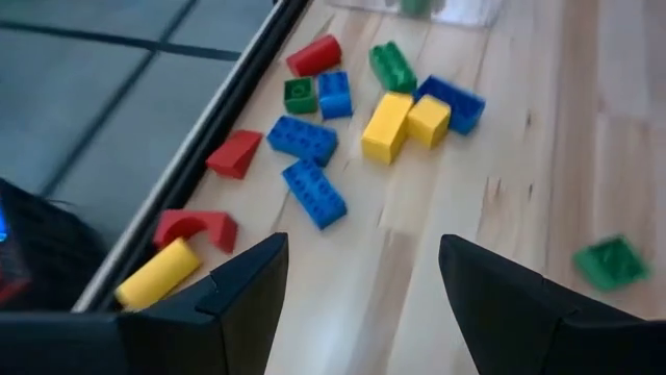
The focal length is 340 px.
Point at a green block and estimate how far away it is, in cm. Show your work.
Location: (391, 69)
Edge pixels: (378, 78), (406, 61)
Size in the image = √((406 - 378)² + (78 - 61)²) = 33 px
True size ≈ 3.5 cm
Distance from the camera = focal length × true size / size in the image = 340 × 3.5 / 33 = 36.1 cm
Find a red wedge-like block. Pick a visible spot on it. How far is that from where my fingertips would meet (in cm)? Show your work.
Where the fingertips would meet: pixel (367, 249), depth ≈ 11.0 cm
Red wedge-like block: pixel (183, 223), depth ≈ 29.5 cm
Ahead = object depth - fingertip depth = 29.5 - 11.0 = 18.5 cm
Right of the fingertips ≈ -14.4 cm
Down from the fingertips ≈ 1.0 cm
Straight-line distance = √(ahead² + right² + down²) = √(18.5² + (-14.4)² + 1.0²) = 23.5 cm
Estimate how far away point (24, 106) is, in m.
1.785
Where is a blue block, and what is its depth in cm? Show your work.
Location: (317, 196)
Edge pixels: (294, 163), (335, 220)
Size in the image = √((335 - 294)² + (220 - 163)²) = 70 px
True size ≈ 6.6 cm
Distance from the camera = focal length × true size / size in the image = 340 × 6.6 / 70 = 32.1 cm
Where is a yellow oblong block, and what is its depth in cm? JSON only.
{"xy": [174, 264], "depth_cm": 27.7}
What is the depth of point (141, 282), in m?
0.269
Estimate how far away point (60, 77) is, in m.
1.866
